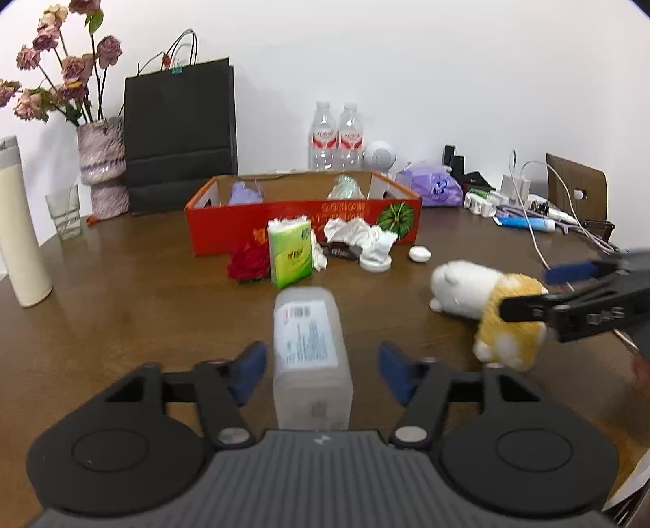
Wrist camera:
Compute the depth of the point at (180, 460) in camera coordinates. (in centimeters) It's about 4.7 centimeters away.
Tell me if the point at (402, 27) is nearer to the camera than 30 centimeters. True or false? false
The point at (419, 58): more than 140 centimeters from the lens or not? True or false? false
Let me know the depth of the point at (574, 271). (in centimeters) It's 20.0 centimeters away.
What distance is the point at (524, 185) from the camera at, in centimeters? Depth: 63.6 centimeters.
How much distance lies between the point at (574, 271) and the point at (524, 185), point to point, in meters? Approximately 0.574 meters.
